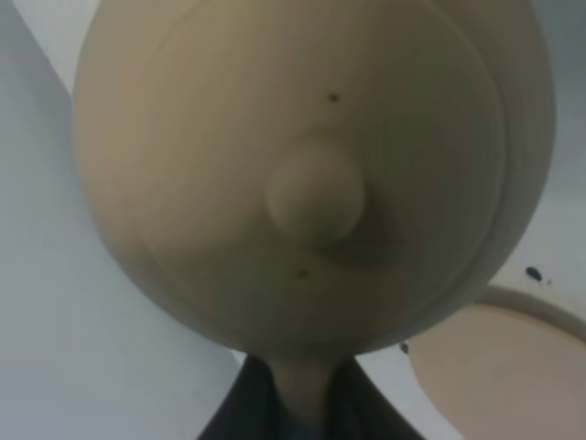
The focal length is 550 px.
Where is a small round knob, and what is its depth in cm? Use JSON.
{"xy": [316, 192], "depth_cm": 8.3}
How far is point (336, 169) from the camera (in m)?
0.082
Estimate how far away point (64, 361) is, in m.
0.455
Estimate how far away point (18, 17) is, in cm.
38.5
